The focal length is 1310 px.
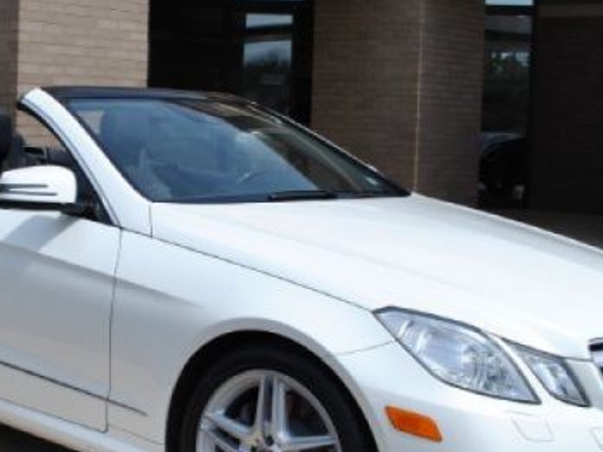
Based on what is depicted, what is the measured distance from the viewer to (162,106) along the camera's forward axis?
5.39 metres

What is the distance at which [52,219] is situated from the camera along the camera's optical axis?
471 centimetres

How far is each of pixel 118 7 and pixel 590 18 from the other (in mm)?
9194

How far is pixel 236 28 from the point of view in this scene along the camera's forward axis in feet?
58.8

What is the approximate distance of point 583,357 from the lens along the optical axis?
4003 millimetres

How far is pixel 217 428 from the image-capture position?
420 centimetres

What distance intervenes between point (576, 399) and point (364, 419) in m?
0.62

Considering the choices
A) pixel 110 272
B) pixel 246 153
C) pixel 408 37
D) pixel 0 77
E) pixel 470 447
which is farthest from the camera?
pixel 408 37

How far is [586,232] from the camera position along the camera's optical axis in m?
15.3

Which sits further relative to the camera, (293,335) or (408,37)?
(408,37)

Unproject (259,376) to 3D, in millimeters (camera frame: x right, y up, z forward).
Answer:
(-133, -467, 4090)

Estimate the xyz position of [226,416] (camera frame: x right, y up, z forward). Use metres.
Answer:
(-0.24, -0.61, 4.19)

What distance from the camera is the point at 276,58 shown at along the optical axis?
1783 centimetres

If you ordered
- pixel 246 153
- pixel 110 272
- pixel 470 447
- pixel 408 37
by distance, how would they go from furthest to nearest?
pixel 408 37 > pixel 246 153 > pixel 110 272 > pixel 470 447

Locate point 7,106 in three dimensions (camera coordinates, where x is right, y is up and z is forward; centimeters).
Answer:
(-225, 92, 993)

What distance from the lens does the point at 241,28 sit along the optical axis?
17.9 metres

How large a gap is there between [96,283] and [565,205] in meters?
14.7

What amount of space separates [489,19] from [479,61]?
12.6 ft

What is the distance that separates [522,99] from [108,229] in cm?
1510

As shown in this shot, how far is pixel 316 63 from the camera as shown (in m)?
14.6

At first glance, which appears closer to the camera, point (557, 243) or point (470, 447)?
point (470, 447)

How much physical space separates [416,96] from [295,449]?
1017 cm

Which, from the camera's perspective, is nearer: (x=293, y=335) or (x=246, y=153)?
(x=293, y=335)
